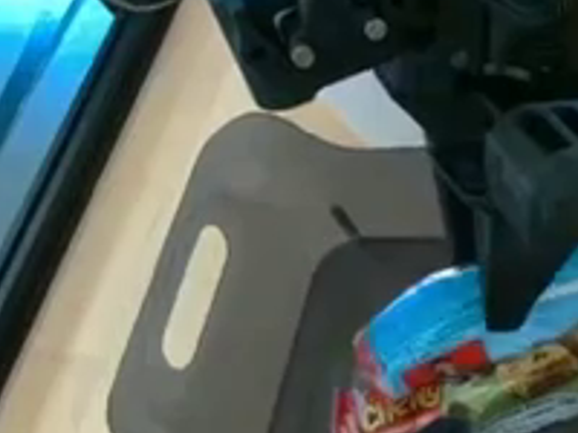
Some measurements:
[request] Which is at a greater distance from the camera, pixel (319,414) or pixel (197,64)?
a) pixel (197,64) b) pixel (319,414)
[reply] a
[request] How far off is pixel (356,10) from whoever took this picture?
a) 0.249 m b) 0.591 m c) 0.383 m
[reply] a
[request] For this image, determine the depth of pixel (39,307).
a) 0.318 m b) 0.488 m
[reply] b
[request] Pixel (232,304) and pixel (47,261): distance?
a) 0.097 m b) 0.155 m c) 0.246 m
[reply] b
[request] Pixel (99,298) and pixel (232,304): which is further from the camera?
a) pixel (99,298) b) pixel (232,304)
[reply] a
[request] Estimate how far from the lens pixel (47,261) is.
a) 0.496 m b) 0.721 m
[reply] a
